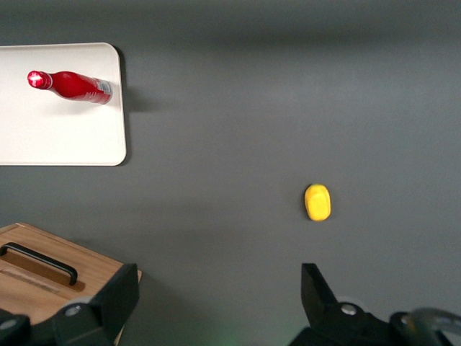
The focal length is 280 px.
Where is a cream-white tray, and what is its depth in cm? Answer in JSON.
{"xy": [47, 129], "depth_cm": 63.6}
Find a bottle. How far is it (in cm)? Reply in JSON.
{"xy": [75, 86], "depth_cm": 49.1}
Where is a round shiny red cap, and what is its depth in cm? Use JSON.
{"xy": [39, 79], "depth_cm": 42.9}
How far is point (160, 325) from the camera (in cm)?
70.2
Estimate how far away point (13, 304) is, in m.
0.492
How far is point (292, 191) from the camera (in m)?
0.614
